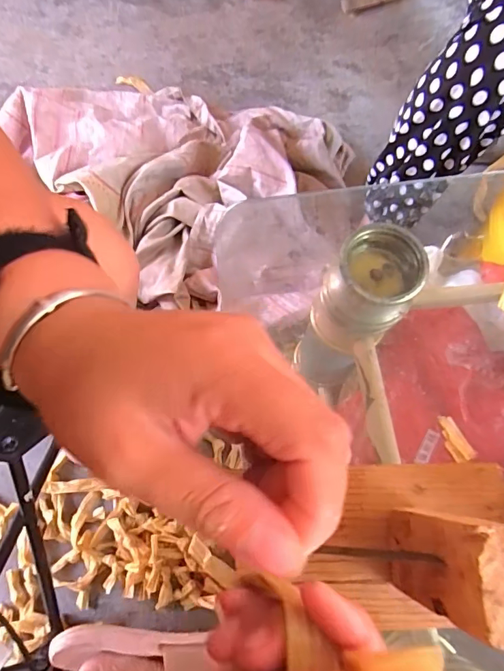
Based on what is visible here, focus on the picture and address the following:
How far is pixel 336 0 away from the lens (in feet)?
3.403

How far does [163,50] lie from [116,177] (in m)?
0.485

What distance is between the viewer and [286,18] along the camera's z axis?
107.8 centimetres

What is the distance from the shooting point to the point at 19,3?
996 millimetres

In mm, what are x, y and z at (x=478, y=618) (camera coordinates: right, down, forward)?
(86, 107, 166)

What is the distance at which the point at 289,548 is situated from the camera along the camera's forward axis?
126mm

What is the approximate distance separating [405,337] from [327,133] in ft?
1.792

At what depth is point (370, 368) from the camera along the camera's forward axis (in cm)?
41.4

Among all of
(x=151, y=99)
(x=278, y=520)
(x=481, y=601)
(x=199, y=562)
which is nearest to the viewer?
(x=278, y=520)

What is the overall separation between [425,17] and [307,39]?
291 mm

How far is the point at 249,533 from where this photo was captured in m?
0.127

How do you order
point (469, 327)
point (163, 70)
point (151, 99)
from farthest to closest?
point (163, 70)
point (151, 99)
point (469, 327)

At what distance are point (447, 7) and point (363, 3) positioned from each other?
0.671 ft

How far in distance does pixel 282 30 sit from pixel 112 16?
16.07 inches

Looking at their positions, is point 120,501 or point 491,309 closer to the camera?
point 491,309

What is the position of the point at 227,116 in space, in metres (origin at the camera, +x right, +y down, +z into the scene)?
(-0.052, -0.456, 0.909)

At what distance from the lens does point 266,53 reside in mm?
1020

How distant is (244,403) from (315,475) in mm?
28

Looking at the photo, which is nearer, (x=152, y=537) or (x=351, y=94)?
(x=152, y=537)

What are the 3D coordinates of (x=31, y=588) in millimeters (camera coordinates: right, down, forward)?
(-331, 381, 658)

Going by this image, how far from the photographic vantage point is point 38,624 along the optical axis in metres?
0.630

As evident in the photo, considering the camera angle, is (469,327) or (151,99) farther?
(151,99)

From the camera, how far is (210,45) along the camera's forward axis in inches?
40.29
